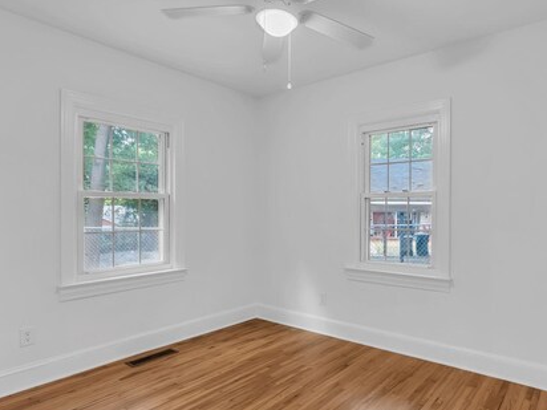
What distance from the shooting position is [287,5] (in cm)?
224

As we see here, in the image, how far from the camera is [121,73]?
11.6 feet

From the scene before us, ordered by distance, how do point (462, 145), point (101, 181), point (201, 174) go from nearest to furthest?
point (462, 145) < point (101, 181) < point (201, 174)

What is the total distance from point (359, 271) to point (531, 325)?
1.53 m

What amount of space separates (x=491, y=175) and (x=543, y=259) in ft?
2.38

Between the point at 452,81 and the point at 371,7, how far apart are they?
0.98 meters

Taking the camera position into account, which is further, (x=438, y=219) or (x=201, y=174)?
(x=201, y=174)

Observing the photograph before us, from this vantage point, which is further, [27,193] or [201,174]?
[201,174]

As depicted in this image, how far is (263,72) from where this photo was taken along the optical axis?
3.82 metres

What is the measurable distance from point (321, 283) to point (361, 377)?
4.10ft

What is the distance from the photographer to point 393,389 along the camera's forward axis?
2.56 meters

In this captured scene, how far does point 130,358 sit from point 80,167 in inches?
65.2

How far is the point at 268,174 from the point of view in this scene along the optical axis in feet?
14.8

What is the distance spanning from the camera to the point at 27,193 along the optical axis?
3013 mm

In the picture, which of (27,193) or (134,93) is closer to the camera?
(27,193)

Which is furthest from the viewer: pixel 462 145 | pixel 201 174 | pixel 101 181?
pixel 201 174

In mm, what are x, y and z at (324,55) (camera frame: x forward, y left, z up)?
(3346, -471, 1309)

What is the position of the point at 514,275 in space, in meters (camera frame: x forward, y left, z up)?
(2.57, -1.81, -0.53)

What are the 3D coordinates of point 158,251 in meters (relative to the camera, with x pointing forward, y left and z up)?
(3.84, 1.08, -0.46)

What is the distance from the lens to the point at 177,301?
3843 millimetres

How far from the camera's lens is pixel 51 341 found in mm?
3071

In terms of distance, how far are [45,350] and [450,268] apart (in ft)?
10.5

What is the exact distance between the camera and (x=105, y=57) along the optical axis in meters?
3.44
